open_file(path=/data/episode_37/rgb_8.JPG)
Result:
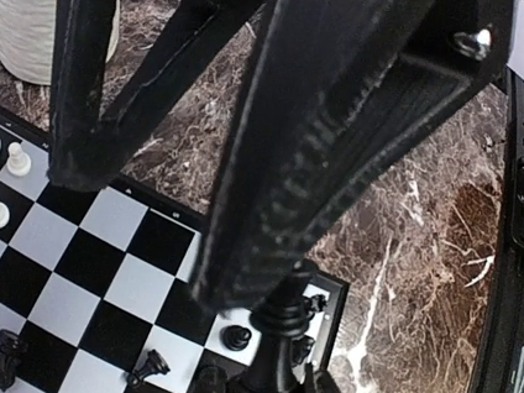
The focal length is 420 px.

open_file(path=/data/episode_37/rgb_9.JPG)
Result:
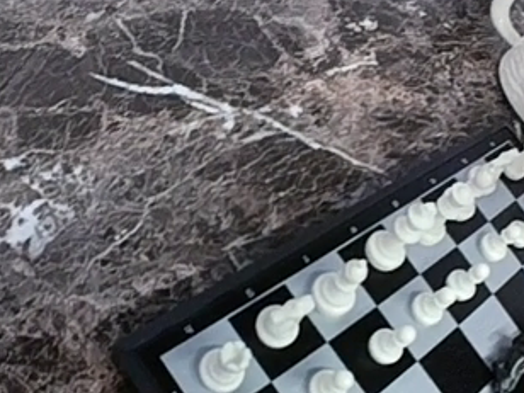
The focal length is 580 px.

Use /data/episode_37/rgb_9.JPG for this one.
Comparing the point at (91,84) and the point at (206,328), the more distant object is the point at (91,84).
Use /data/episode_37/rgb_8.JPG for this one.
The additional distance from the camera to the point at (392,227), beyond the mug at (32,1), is 12.4cm.
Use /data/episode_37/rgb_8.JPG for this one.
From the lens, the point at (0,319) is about 19.7cm away.
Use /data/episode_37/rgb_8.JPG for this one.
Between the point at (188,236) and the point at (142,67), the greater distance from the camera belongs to the point at (188,236).
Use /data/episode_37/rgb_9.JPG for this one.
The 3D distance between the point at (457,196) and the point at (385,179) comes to 6.7cm.
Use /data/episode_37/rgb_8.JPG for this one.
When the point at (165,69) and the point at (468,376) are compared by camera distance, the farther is the point at (468,376).
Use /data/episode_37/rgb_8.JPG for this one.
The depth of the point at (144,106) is 9.9cm.
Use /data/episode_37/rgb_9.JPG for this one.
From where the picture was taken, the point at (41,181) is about 26.3cm away.
